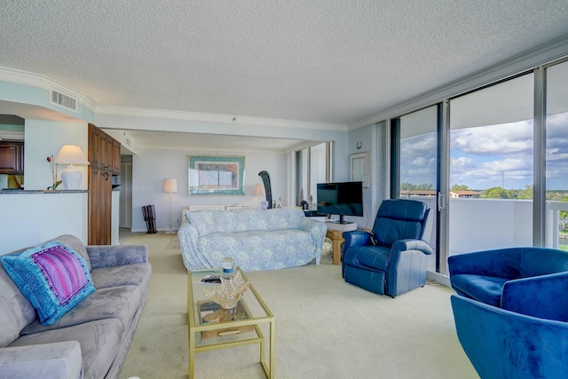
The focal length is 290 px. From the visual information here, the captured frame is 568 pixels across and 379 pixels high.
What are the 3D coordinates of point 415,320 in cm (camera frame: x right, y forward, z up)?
(117, 254, -116)

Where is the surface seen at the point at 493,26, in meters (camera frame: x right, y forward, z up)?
(1.61, 2.21, 1.26)

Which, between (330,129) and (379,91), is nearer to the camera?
(379,91)

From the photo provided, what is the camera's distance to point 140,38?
2412 mm

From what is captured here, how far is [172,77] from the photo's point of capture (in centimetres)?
326

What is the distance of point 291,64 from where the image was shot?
2914 millimetres

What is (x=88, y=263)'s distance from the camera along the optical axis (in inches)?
98.2

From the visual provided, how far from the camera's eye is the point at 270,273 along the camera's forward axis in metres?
3.98

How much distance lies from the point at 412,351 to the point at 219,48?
290 cm

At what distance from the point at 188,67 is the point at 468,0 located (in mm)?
2476

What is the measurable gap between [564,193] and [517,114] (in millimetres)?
1035

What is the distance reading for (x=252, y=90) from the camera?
3674 millimetres

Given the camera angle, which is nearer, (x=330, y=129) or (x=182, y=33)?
(x=182, y=33)

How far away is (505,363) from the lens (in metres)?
1.20

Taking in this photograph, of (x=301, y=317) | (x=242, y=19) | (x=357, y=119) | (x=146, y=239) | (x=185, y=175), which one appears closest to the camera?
(x=242, y=19)

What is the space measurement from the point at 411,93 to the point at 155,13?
3.16 m

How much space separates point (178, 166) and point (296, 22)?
273 inches

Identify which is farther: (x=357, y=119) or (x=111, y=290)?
(x=357, y=119)

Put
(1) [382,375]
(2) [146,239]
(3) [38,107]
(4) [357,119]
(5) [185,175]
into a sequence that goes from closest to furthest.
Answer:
(1) [382,375] → (3) [38,107] → (4) [357,119] → (2) [146,239] → (5) [185,175]

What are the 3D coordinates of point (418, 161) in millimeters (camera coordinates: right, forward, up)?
(1943, 4148, 397)

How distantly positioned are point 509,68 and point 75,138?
5.30 meters

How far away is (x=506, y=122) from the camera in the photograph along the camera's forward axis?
318 centimetres

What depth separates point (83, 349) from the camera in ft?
4.28
